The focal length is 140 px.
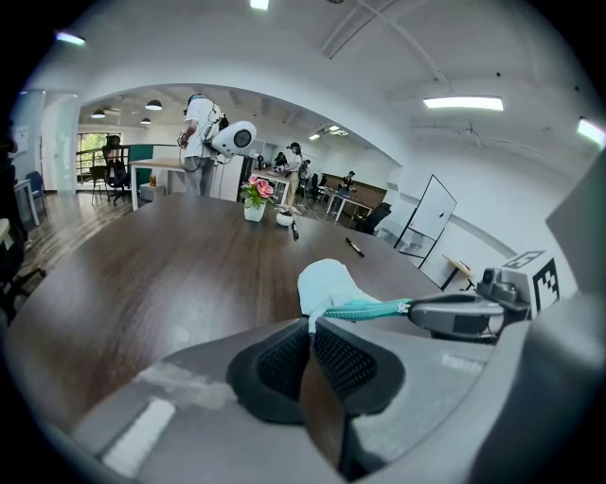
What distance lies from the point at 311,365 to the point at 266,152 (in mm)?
5726

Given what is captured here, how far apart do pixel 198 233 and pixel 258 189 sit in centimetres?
20.9

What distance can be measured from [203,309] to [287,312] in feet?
0.417

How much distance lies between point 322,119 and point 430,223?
2.690 m

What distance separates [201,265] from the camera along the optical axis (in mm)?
234

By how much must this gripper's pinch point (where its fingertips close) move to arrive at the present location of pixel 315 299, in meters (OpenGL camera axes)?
(0.006, -0.033, -0.117)

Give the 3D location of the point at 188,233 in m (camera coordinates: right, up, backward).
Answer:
(-0.298, 0.035, -0.299)

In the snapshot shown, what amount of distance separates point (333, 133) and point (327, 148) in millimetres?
1118

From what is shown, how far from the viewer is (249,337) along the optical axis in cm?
7.0

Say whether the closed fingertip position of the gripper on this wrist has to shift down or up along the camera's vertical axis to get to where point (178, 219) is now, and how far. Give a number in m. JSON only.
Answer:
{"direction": "up", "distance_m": 0.132}

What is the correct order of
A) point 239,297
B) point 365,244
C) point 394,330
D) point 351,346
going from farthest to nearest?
point 365,244, point 394,330, point 239,297, point 351,346

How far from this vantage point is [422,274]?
0.570m

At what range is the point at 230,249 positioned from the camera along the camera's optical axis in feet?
1.010

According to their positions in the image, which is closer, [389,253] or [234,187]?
[389,253]

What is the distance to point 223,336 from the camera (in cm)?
14.9

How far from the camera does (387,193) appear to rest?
3344 millimetres

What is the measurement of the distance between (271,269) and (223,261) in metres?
0.099

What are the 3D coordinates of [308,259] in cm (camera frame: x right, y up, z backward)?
(0.2, -3.4, -37.7)

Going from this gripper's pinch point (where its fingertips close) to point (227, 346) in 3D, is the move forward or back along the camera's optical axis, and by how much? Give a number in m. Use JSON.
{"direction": "back", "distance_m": 0.053}

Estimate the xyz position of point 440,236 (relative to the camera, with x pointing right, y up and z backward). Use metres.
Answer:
(2.561, 0.195, -2.156)

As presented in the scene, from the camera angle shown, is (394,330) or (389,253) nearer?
(394,330)

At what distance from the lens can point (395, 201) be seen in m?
3.117

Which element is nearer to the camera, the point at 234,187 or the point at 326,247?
the point at 326,247

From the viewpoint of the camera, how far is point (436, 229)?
205.1 cm

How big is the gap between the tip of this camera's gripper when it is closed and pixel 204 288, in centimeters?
19.4

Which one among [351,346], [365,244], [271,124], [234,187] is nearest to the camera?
[351,346]

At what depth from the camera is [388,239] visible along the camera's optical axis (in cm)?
297.1
